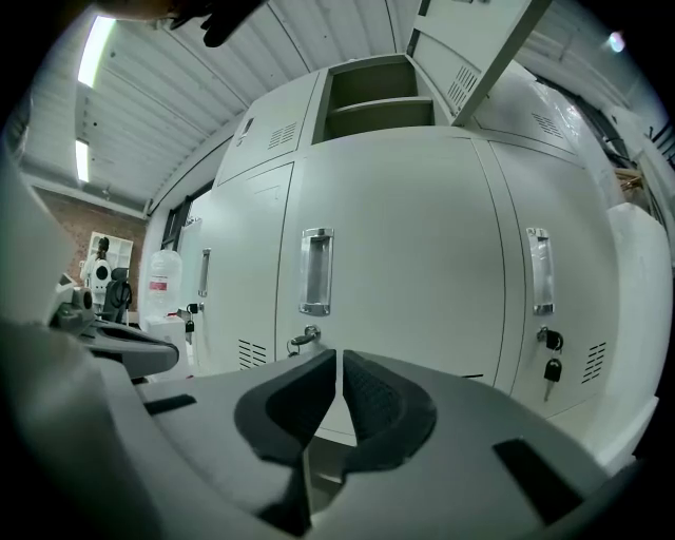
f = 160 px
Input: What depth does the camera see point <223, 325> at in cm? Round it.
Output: 26
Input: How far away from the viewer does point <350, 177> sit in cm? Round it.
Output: 21
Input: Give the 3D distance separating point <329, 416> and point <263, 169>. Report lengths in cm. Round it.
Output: 44
